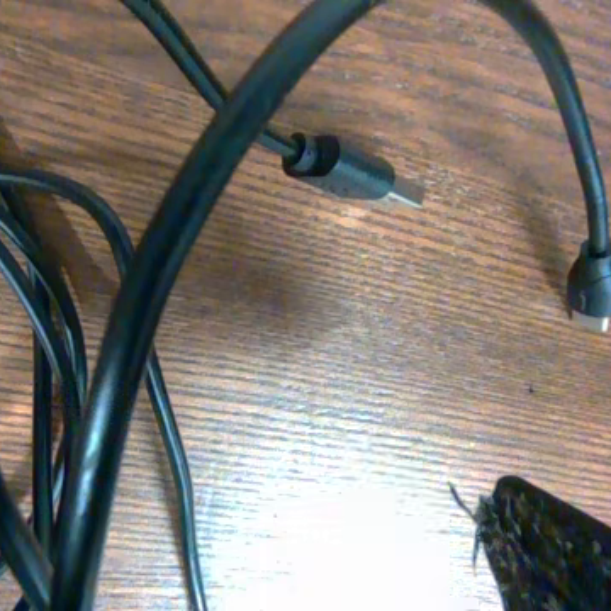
Q1. When the gripper slides sideways to push the small dark plug seen at 593,274, which side of the gripper trails, right or left, from the camera's view?
A1. left

Q2. Told to pick the object farther left in the photo, which should the robot choose: the small dark plug seen at 593,274 or the black USB plug seen at 328,163?
A2. the black USB plug

Q3. A scan reads the image's pixels row by row starting from the bottom. Which does it reach first, the small dark plug seen at 593,274 or the black USB plug seen at 328,163?
A3. the small dark plug

